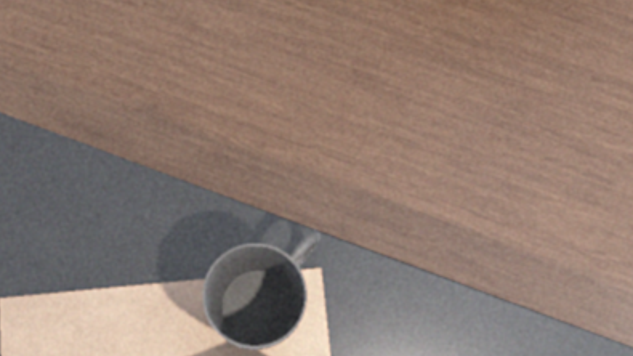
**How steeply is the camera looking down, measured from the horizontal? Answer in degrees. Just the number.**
76

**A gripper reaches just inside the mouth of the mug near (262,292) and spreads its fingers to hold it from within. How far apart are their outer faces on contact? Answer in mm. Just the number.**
85

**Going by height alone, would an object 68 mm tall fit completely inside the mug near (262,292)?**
Yes

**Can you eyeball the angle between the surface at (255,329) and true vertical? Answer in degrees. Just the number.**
90

